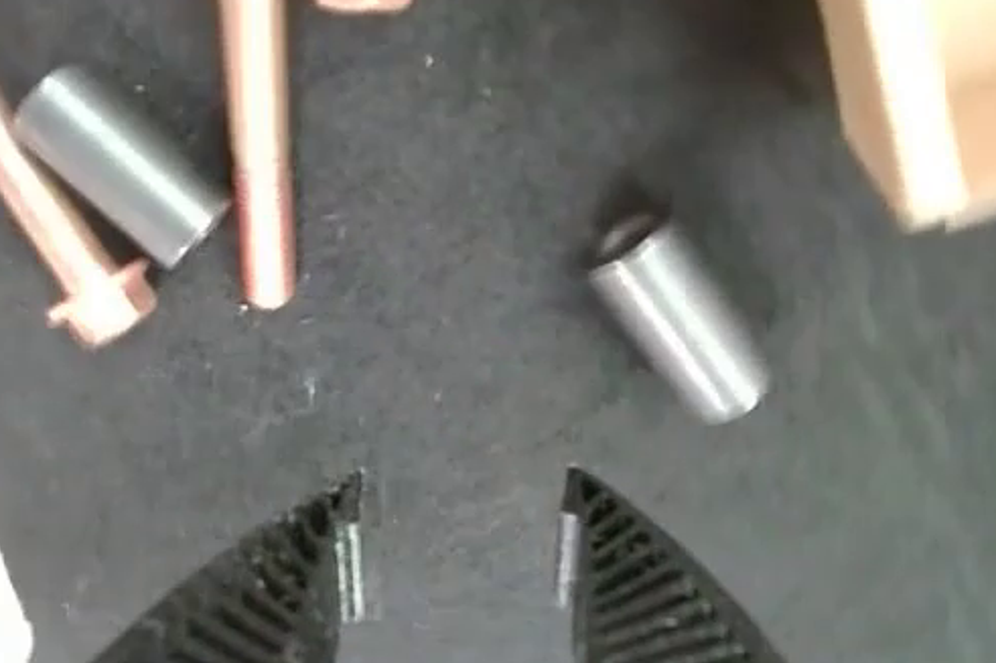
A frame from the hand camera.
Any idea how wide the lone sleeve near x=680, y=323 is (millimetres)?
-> 19 mm.
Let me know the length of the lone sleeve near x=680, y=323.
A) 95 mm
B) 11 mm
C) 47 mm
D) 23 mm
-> C) 47 mm
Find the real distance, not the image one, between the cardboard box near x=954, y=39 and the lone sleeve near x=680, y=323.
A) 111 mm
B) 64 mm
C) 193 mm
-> B) 64 mm
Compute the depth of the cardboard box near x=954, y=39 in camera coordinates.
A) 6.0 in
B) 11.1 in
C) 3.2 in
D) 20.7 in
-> A) 6.0 in
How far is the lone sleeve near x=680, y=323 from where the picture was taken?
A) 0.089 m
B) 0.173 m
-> B) 0.173 m
